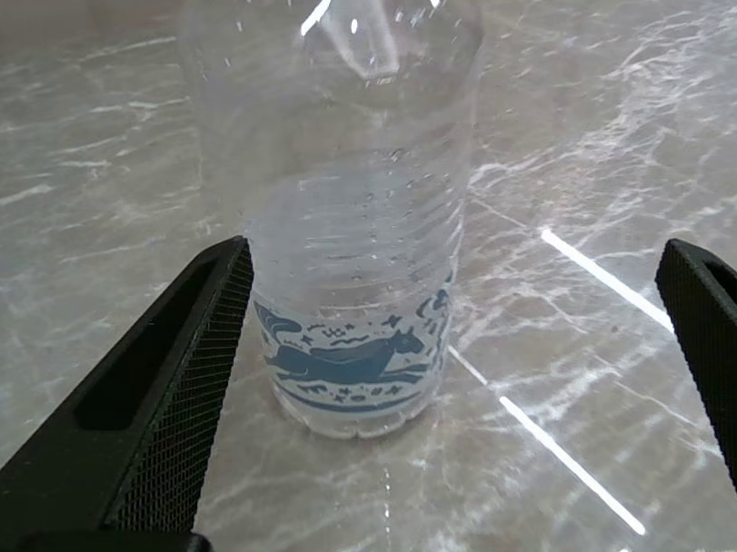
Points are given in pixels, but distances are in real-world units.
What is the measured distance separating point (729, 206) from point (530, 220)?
12.1cm

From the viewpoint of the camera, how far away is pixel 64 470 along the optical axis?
70 millimetres

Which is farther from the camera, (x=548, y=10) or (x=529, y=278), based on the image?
(x=548, y=10)

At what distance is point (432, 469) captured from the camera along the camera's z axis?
22.8cm

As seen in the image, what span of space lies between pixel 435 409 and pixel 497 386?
0.030m

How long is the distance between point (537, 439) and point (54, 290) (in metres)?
0.243

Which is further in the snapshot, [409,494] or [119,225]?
[119,225]

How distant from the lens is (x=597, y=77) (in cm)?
44.9

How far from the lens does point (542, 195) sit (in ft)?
1.145

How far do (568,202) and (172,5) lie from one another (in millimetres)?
361

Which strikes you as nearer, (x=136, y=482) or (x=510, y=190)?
(x=136, y=482)

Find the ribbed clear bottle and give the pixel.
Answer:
(352, 247)

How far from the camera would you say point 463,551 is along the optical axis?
206 mm

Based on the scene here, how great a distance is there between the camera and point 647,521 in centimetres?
21.0

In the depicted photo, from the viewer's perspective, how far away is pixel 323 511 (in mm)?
218

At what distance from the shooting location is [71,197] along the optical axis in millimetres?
359

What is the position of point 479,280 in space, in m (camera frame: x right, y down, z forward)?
(0.057, 0.002, 0.300)

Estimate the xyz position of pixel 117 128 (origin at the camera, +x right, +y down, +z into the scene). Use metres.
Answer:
(-0.169, -0.100, 0.414)
